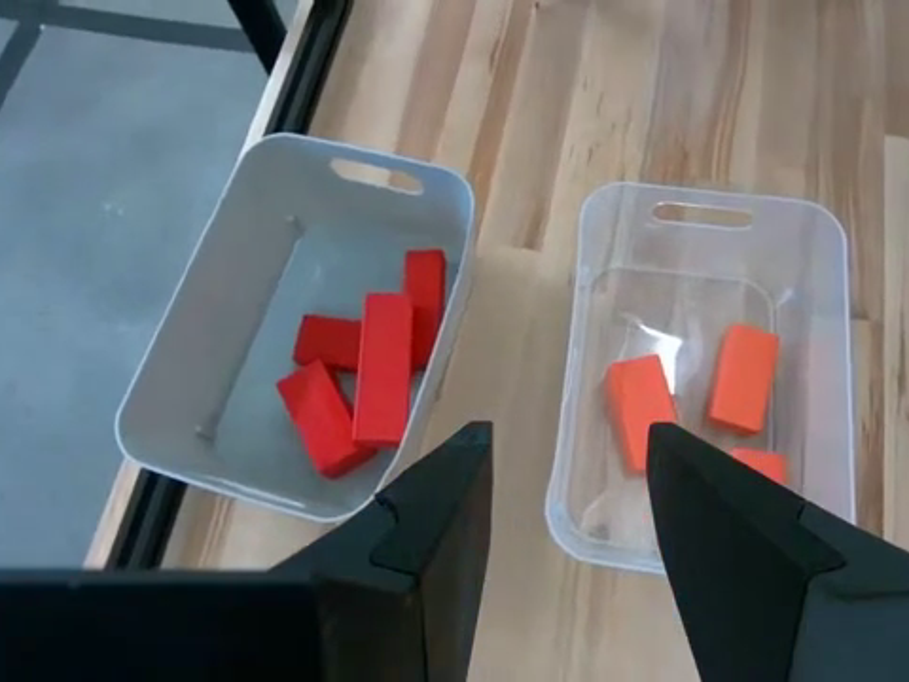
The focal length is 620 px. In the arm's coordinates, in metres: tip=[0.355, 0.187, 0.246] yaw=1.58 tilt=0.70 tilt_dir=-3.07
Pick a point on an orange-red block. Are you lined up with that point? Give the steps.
Orange-red block: at (637, 385)
Where the gripper would land if lowered vertically: (572, 535)
Gap right in the image ≈ 0.038 m
Gap up in the image ≈ 0.079 m
Image right, in the arm's axes = (cos(yaw), sin(yaw)) = (cos(1.58), sin(1.58)) = (-0.009, 1.000)
Image up, in the arm's axes = (-sin(yaw), cos(yaw)) = (-1.000, -0.009)
Move = gap right · image right + gap up · image up = 0.038 · (-0.009, 1.000) + 0.079 · (-1.000, -0.009) = (-0.079, 0.037) m
New position = tip + move = (0.355, 0.187) + (-0.079, 0.037) = (0.276, 0.224) m
Length of the move = √((-0.079)² + 0.037²) = 0.087 m
Lined up (within 0.02 m)? 0.087 ≥ 0.02, so no
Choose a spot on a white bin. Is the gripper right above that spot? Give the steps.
White bin: at (313, 233)
Where the gripper would land if lowered vertically: (572, 535)
Gap right in the image ≈ -0.167 m
Gap up in the image ≈ 0.194 m
Image right, in the arm's axes = (cos(yaw), sin(yaw)) = (cos(1.58), sin(1.58)) = (-0.009, 1.000)
Image up, in the arm's axes = (-sin(yaw), cos(yaw)) = (-1.000, -0.009)
Move = gap right · image right + gap up · image up = -0.167 · (-0.009, 1.000) + 0.194 · (-1.000, -0.009) = (-0.192, -0.169) m
New position = tip + move = (0.355, 0.187) + (-0.192, -0.169) = (0.163, 0.018) m
Length of the move = √((-0.192)² + (-0.169)²) = 0.256 m
Lined up (within 0.02 m)? 0.256 ≥ 0.02, so no
